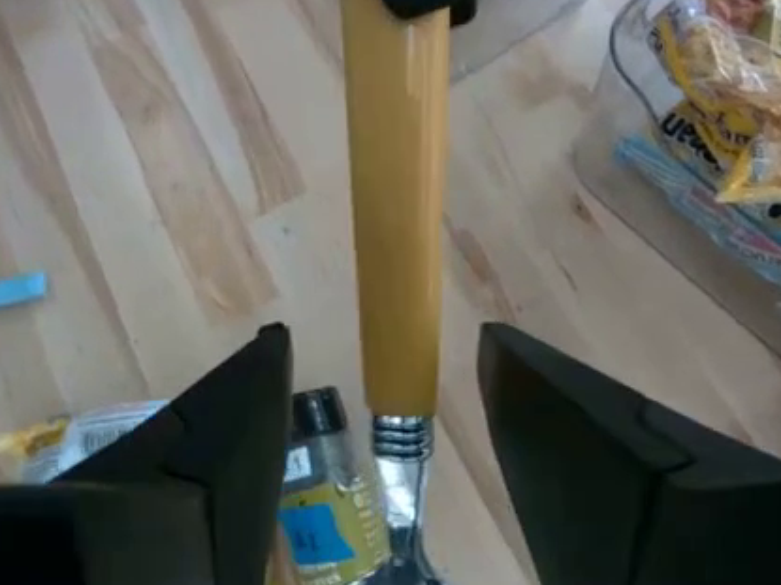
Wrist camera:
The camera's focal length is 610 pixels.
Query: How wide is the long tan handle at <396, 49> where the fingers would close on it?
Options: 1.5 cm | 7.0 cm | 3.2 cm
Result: 1.5 cm
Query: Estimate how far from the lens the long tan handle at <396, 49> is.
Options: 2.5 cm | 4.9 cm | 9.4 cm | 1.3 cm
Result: 9.4 cm
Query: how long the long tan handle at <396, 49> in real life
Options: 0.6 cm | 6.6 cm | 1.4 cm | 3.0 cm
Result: 6.6 cm
